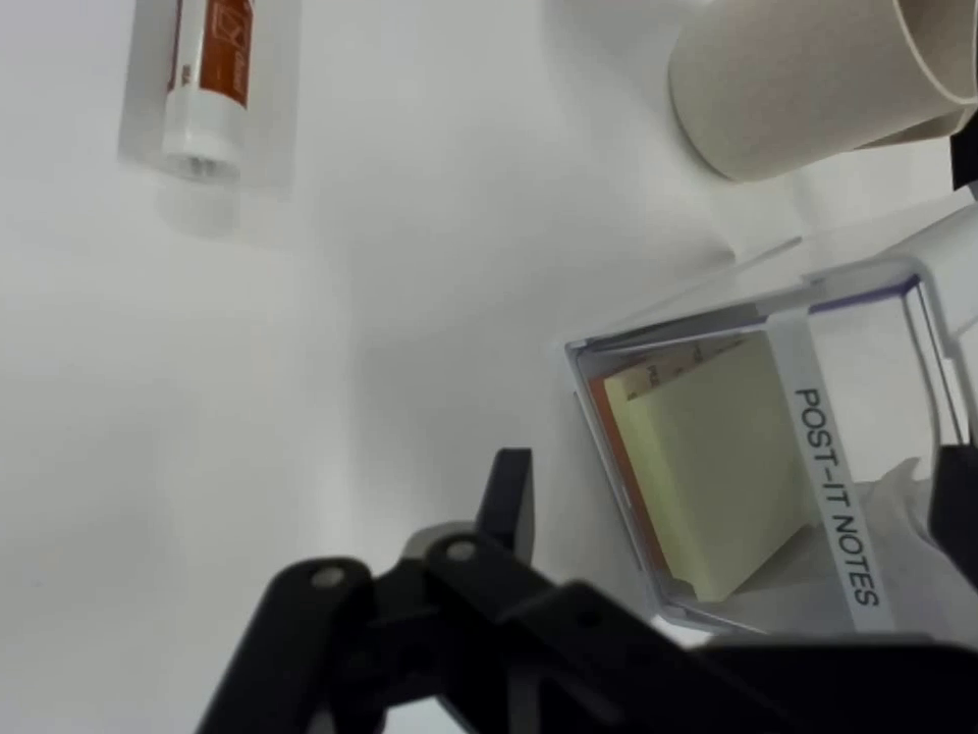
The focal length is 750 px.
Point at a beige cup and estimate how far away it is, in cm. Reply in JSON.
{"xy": [812, 80], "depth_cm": 27.1}
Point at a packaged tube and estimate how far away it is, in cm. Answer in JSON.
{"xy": [206, 113], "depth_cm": 18.3}
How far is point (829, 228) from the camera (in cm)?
38.9
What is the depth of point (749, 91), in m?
0.290
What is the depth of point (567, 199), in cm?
27.8
